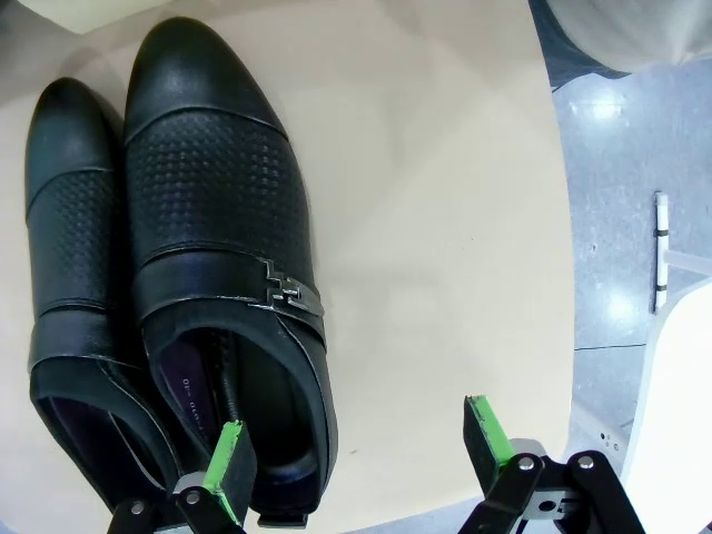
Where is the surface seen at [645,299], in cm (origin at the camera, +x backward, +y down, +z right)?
(-131.6, 9.9, 115.4)

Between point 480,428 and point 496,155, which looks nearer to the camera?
point 480,428

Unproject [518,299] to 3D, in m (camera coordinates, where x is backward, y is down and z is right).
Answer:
(-0.264, 0.017, 0.113)

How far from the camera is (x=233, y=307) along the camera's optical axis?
0.146 metres

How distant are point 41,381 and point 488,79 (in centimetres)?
30.0

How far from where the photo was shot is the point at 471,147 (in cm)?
23.8

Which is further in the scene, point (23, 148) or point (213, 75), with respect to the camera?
point (23, 148)

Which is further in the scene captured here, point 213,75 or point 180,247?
point 213,75

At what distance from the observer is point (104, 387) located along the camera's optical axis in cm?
14.5

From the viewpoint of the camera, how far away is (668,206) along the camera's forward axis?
1.230 m

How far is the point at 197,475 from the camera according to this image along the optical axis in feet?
0.327

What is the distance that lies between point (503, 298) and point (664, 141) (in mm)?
1558

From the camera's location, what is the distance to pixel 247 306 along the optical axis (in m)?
0.150

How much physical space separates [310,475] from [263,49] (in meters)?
0.238

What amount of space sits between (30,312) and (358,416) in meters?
0.252

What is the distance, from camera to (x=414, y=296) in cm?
25.4

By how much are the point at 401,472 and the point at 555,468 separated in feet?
0.716

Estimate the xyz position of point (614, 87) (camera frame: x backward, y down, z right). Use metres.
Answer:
(-1.140, -0.682, 0.940)

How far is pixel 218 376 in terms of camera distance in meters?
0.174

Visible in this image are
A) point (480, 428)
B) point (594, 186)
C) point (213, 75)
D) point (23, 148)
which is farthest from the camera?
point (594, 186)

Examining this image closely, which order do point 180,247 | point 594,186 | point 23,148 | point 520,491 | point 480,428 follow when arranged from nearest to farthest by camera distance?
1. point 520,491
2. point 480,428
3. point 180,247
4. point 23,148
5. point 594,186

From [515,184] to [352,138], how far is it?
11.0cm

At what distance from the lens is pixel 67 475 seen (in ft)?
0.830
